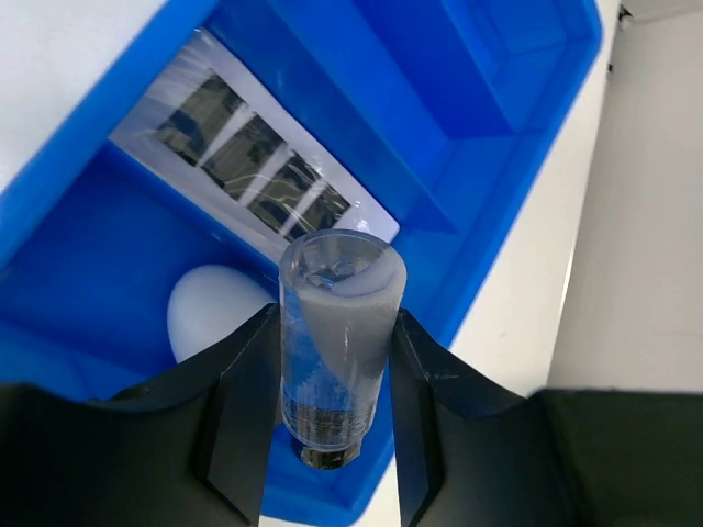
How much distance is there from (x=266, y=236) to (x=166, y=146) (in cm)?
6.8

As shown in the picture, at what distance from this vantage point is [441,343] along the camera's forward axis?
234 mm

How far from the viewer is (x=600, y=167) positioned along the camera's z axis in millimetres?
538

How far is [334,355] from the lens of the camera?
0.117 meters

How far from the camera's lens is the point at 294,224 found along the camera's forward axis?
9.92 inches

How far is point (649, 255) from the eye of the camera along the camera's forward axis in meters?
0.492

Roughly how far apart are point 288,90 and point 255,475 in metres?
0.184

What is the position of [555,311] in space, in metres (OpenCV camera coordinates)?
(0.233, 0.050, 0.490)

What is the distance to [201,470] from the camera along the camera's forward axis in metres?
0.070

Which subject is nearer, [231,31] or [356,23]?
[231,31]

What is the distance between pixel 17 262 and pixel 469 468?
0.199m

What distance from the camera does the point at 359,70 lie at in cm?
26.8

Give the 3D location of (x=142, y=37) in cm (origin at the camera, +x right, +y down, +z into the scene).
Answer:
(-6.1, -6.7, 12.4)

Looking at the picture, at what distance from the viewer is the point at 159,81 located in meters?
0.195

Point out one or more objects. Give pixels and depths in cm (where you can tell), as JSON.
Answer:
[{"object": "sponge", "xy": [215, 313], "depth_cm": 21.1}, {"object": "clear tube", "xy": [341, 292]}, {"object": "tray", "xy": [516, 165], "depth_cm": 26.7}]

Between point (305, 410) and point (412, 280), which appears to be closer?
point (305, 410)

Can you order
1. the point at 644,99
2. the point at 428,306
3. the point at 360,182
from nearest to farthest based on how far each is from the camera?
the point at 428,306 → the point at 360,182 → the point at 644,99

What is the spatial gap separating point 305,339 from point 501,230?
0.562 ft
